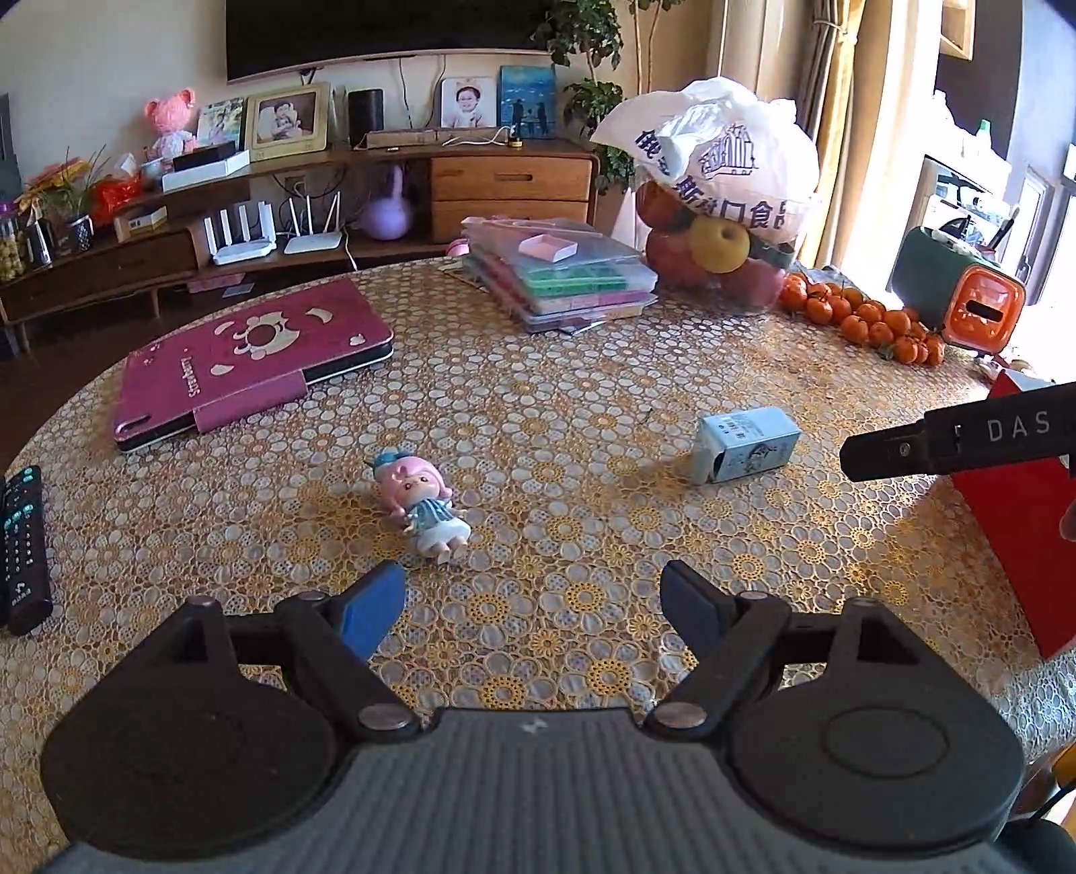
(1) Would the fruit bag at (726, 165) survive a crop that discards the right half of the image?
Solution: no
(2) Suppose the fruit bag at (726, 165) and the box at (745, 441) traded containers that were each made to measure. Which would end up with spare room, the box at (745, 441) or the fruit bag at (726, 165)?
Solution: the box
